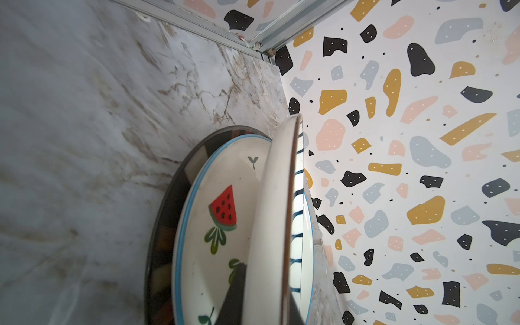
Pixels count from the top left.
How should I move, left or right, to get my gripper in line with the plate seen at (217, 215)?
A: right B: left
B
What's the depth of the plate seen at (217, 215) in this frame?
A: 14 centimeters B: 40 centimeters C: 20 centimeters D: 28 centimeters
A
